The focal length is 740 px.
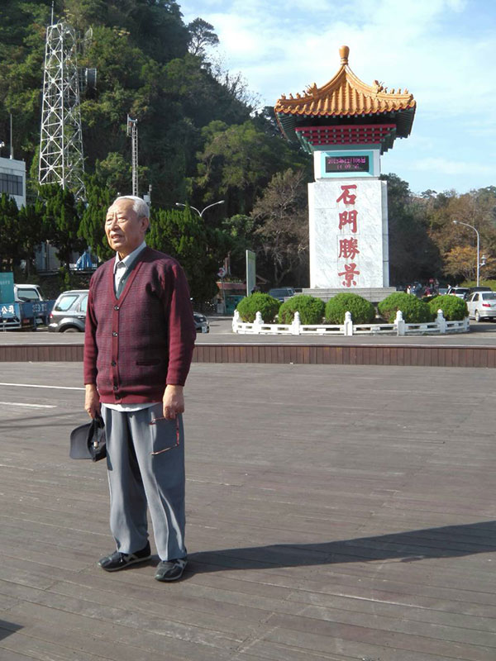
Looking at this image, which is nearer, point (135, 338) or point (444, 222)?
point (135, 338)

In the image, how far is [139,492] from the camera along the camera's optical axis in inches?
147

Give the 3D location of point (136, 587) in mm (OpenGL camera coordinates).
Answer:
(-521, -1207, -3477)

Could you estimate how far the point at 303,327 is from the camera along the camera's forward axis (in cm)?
2159

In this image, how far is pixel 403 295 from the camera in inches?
904

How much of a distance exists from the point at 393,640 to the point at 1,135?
65579mm

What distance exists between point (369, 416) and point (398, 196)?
220 ft

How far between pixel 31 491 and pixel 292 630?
2764 millimetres

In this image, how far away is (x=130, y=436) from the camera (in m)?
3.68

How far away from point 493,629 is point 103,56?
66097 mm

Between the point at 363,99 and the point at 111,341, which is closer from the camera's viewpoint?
the point at 111,341

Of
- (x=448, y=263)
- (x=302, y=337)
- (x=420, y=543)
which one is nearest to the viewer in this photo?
(x=420, y=543)

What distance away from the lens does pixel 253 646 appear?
2.88m

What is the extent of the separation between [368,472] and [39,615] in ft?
9.87

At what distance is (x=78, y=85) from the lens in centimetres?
5994

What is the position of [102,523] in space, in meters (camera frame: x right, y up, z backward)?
(-0.87, -1.16, -4.46)

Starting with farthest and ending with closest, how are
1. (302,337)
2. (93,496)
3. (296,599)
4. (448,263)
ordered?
(448,263)
(302,337)
(93,496)
(296,599)

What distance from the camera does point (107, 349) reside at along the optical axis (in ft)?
11.9

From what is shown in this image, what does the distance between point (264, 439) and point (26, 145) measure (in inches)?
2323

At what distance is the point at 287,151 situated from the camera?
61375mm

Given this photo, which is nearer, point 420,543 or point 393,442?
point 420,543

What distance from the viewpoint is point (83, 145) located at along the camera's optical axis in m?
63.2

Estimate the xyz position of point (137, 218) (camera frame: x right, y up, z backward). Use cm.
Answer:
(-54, 55, -361)
